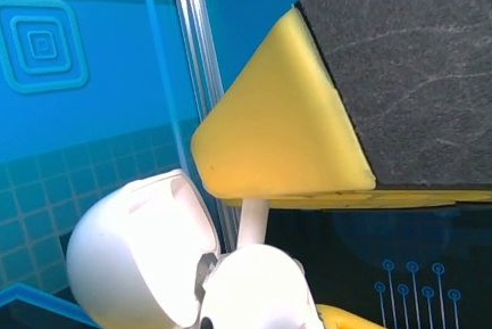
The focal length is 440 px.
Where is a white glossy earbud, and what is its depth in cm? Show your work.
Position in the image: (256, 305)
Edge pixels: (202, 301), (308, 301)
Size in pixels = 308 - 202 = 106 px
Physical size ≈ 1.5 cm
Depth = focal length × physical size / size in pixels = 440 × 1.5 / 106 = 6.2 cm
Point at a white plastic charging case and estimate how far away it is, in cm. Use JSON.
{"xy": [139, 245], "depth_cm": 5.4}
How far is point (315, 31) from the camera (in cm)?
7.4
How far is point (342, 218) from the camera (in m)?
0.708
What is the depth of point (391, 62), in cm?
7.2
